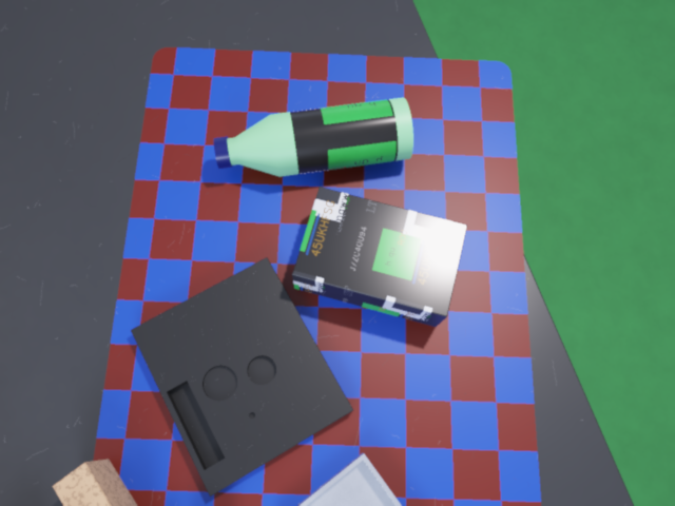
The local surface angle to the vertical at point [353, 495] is 90°.
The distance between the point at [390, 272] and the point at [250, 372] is 15.6 cm.
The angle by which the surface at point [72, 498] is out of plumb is 90°.
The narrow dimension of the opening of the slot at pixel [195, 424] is 2.0 cm.
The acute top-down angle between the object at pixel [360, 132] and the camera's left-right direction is 9°.
